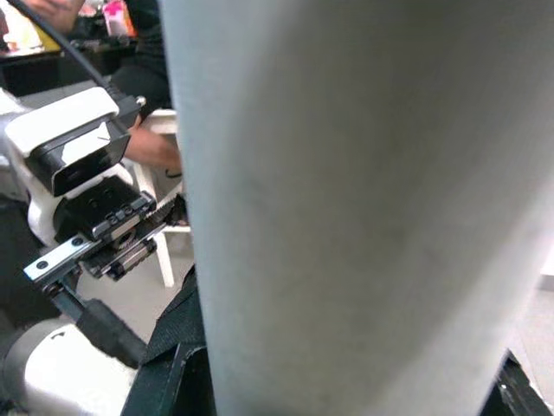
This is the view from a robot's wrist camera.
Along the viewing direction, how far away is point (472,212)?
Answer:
4 cm.
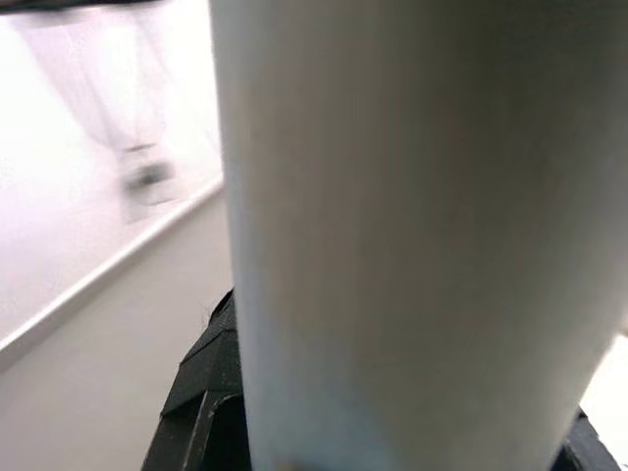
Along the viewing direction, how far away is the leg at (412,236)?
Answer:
5 cm.
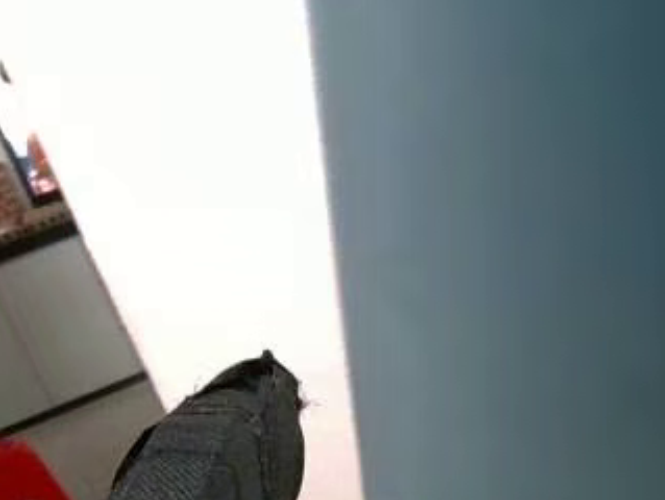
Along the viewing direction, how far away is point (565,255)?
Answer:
4 cm.
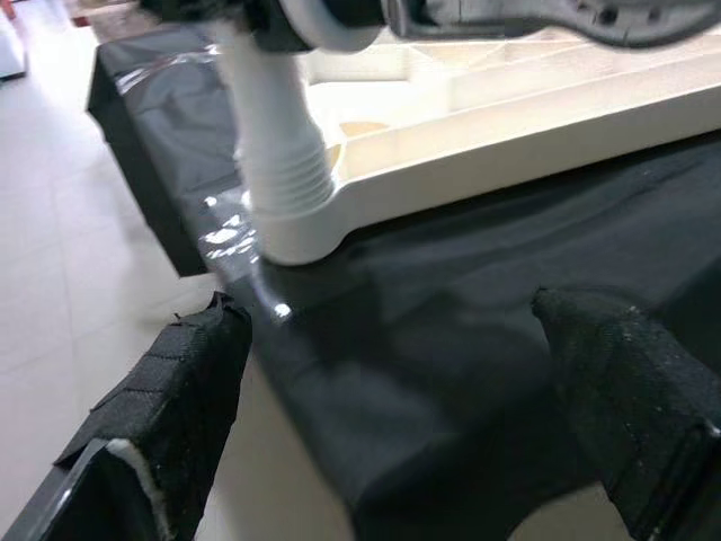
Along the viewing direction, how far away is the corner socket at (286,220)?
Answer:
25 cm.
